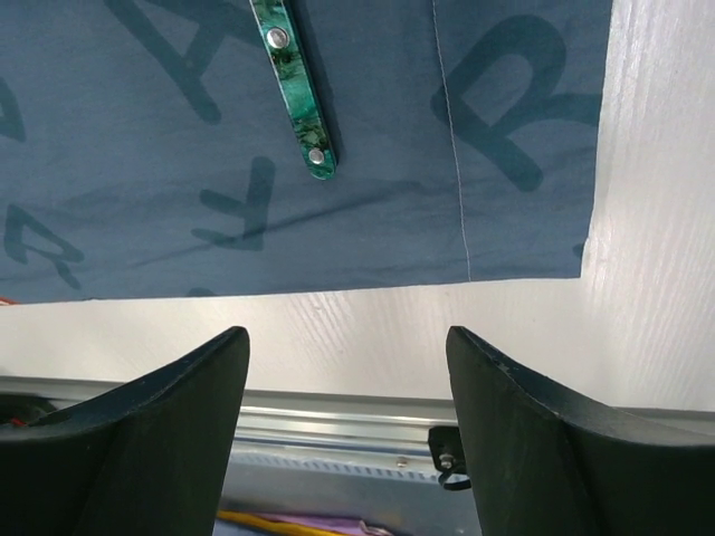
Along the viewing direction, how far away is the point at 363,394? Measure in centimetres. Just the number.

33.2

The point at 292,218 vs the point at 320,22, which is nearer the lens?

point at 320,22

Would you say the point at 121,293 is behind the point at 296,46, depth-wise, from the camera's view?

Yes

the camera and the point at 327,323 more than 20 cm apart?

Yes

